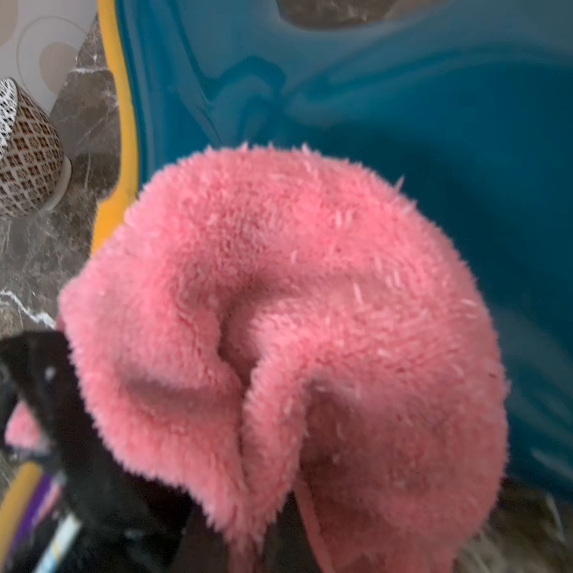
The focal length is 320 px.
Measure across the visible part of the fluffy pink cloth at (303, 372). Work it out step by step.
Physical size: about 7.8 cm
Endpoints: (190, 495), (437, 228)
Apparent size = sqrt((437 - 190)^2 + (495 - 228)^2) = 364 px
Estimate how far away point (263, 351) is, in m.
0.08
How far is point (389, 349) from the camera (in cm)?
7.2
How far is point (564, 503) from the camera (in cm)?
9.2
